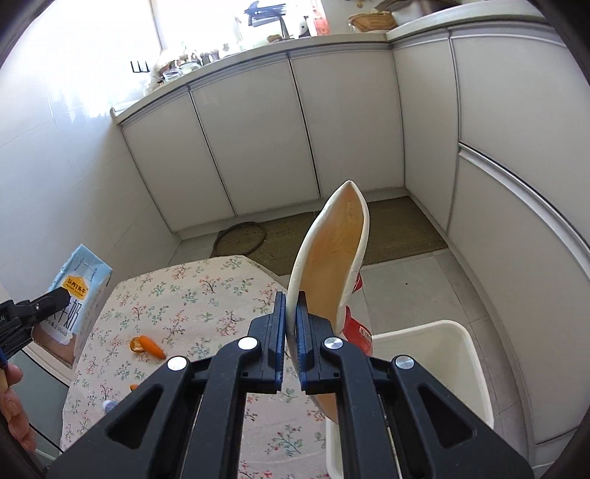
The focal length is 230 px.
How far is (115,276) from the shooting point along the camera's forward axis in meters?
0.689

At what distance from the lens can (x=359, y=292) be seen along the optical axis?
0.676 metres

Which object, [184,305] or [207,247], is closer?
[184,305]

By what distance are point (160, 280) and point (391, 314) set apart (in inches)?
24.74

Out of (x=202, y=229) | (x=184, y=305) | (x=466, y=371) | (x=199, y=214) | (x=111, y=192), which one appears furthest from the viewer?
(x=202, y=229)

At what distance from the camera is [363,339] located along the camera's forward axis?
14.2cm

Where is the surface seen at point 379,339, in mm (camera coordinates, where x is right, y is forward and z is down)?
(129, 289, 137)

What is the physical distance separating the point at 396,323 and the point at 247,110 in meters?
0.882

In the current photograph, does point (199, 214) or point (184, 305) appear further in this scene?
point (199, 214)

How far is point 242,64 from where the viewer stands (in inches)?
24.76

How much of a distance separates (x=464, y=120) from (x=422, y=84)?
0.230 metres

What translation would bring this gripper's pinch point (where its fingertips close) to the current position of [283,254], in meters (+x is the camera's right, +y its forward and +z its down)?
(-0.030, 0.771, 0.003)

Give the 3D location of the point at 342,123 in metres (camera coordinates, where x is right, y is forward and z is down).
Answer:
(0.203, 0.780, -0.466)

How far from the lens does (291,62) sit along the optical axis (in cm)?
63.1

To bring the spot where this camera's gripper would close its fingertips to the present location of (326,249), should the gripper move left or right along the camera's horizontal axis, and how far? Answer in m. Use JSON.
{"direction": "right", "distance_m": 0.019}

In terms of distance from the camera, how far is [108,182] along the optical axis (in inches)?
27.13

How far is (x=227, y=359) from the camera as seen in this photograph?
0.223 ft

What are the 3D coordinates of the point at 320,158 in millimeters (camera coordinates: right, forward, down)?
(125, 879, -347)

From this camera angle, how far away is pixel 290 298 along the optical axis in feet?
0.343

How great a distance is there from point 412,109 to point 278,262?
780mm

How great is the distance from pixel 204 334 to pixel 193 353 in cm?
4.2

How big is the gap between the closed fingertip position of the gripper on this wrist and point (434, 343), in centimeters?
31.3

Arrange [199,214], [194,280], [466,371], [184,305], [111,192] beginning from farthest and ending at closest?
[199,214] → [111,192] → [194,280] → [184,305] → [466,371]

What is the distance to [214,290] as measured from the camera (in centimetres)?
44.3

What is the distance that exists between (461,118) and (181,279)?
0.808 metres

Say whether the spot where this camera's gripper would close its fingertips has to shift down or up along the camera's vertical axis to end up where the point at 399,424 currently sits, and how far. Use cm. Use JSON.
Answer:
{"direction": "down", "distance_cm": 1.9}
